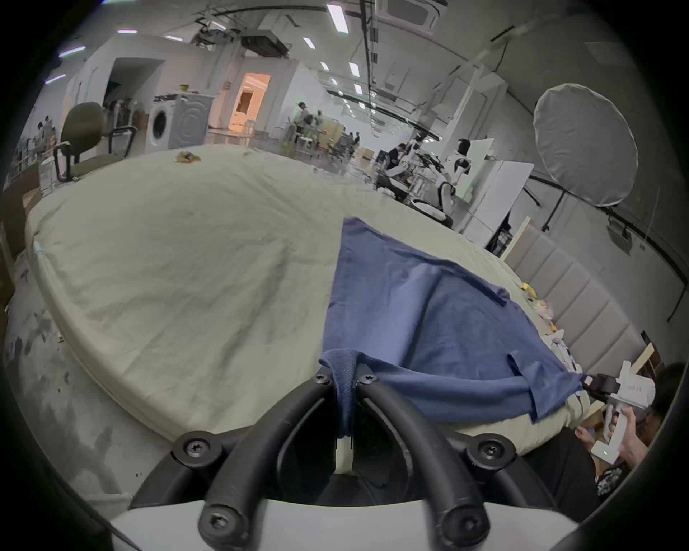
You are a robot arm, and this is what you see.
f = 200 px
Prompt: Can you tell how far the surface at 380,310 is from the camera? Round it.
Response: 26 cm

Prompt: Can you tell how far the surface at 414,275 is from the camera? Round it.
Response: 36 cm

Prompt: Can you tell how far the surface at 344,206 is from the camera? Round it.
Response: 56 cm

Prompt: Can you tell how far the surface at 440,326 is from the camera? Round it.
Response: 28 cm

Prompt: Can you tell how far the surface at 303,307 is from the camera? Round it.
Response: 22 cm

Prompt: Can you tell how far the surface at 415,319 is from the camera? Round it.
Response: 25 cm

